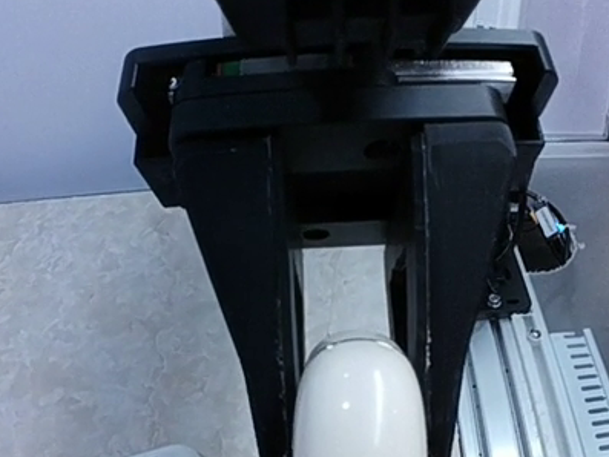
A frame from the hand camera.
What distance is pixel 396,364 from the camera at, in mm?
82 mm, roughly.
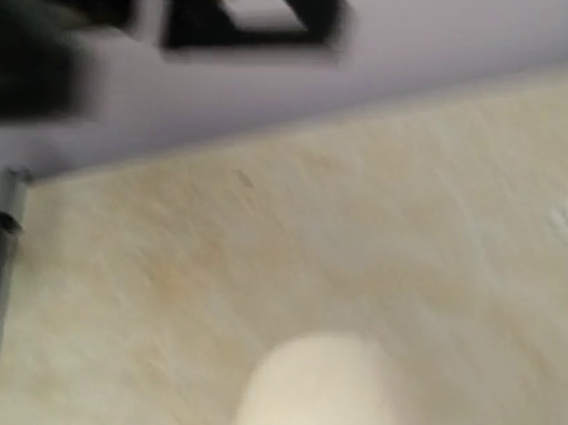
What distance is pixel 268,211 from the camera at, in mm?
623 mm, roughly.
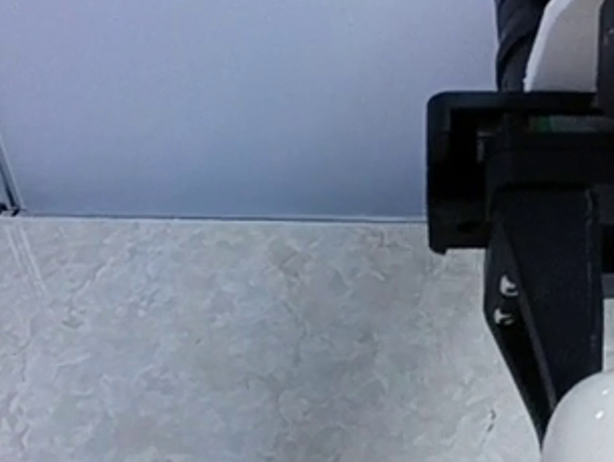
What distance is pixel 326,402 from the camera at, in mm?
495 mm, roughly.
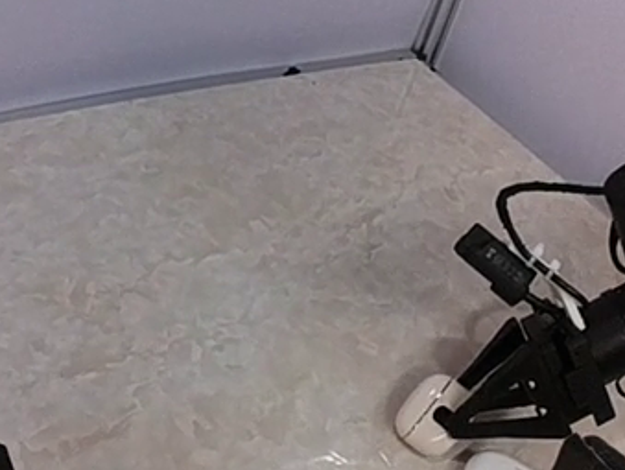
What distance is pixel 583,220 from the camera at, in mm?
690 mm, roughly.
